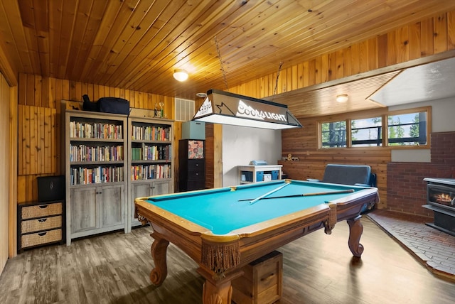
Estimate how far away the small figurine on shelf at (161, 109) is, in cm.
434.4
